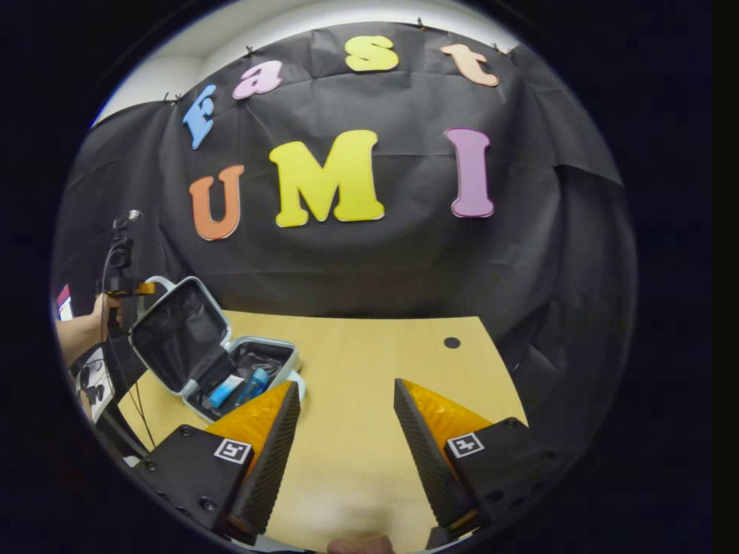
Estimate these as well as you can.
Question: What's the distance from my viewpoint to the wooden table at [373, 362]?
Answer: The wooden table at [373, 362] sits about 60.2cm away.

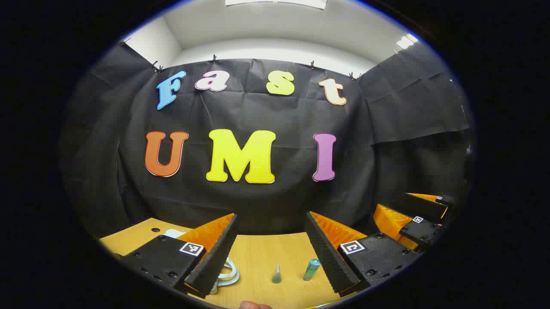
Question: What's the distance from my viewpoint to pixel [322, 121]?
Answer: Pixel [322, 121] sits about 76.6cm away.

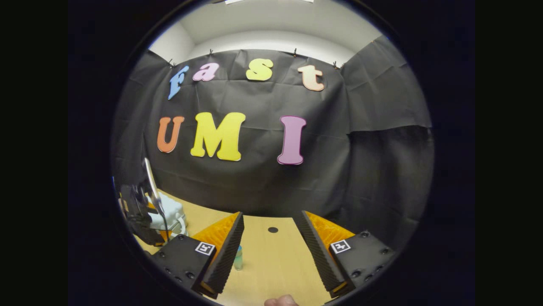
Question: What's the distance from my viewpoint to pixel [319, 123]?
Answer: Pixel [319, 123] sits about 78.1cm away.

